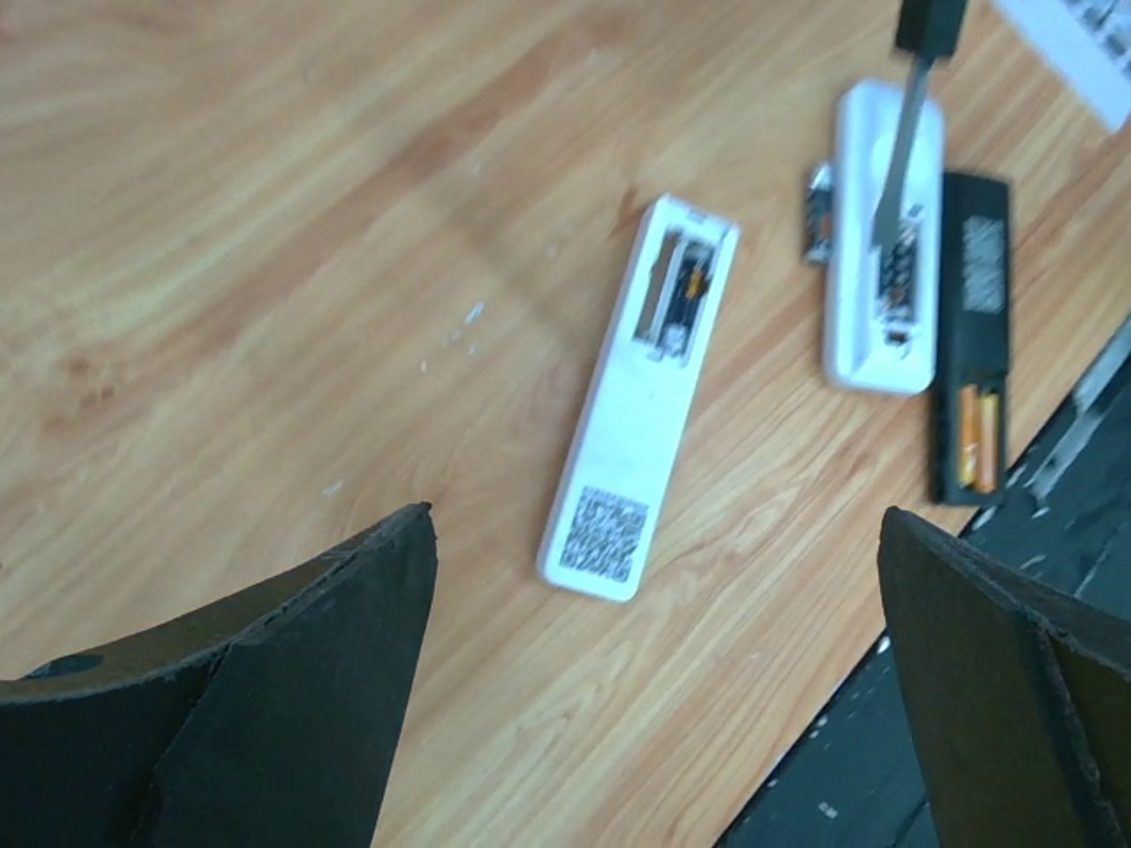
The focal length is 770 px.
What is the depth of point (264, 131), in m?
0.261
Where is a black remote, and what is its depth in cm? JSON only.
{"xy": [976, 301], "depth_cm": 33.7}
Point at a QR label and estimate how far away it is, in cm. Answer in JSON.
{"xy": [603, 536], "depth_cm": 27.0}
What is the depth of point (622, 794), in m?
0.287
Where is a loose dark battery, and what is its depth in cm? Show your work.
Location: (819, 211)
Edge pixels: (817, 163), (817, 264)
Size in pixels = 264 - 163 = 101 px
Actual size ~ 4.4 cm
Depth = focal length * actual size / size in pixels = 770 * 4.4 / 101 = 33.5 cm
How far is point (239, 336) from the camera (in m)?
0.255
